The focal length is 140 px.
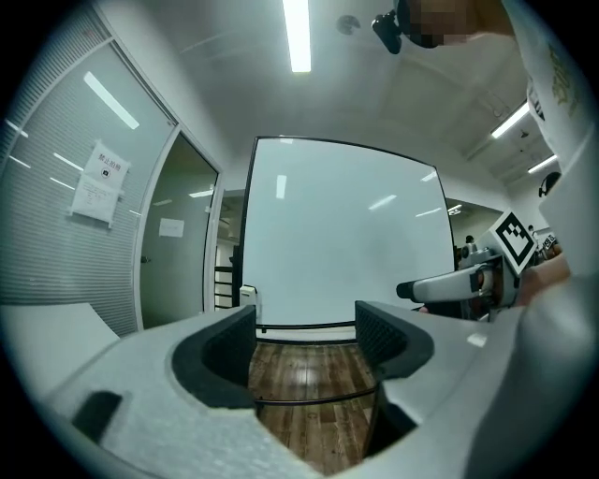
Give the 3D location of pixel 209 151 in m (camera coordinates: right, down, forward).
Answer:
(-1.251, -1.179, 1.532)

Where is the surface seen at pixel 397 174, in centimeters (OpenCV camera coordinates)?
(52.7, -35.1, 65.4)

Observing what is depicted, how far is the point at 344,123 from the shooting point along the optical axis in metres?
1.975

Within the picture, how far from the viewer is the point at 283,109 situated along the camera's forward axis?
1.805 meters

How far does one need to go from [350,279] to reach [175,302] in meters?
1.827

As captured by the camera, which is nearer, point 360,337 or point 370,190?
point 360,337

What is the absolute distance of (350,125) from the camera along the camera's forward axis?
78.26 inches

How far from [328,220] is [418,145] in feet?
10.027

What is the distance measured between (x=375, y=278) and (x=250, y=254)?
53.3cm

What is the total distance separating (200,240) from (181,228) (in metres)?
0.359

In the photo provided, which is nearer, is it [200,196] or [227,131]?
[200,196]

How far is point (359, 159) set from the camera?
65.1cm

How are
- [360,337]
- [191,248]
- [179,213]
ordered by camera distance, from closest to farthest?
[360,337], [179,213], [191,248]

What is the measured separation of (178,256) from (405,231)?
2048 mm

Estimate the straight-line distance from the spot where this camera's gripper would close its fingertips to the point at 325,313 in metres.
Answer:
0.489

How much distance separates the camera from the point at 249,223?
0.561 m

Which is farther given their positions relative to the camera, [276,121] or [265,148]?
[276,121]

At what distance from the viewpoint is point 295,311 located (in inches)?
20.36

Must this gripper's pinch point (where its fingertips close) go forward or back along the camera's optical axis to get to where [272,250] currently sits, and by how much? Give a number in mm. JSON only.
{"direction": "forward", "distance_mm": 440}

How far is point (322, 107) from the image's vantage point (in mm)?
1796

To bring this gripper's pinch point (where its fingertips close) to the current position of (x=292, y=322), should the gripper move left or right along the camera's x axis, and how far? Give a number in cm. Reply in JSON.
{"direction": "left", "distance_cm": 4.5}

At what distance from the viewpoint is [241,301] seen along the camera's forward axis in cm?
44.3

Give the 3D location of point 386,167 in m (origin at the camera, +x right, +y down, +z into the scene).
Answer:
(0.457, -0.382, 0.655)

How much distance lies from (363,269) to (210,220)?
202.0 centimetres

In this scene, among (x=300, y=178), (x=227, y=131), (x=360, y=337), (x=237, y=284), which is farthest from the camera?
(x=227, y=131)

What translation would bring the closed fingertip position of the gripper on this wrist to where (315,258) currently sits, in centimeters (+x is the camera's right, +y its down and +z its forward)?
(4.8, 2.9, 44.5)

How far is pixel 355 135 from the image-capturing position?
2.033 metres
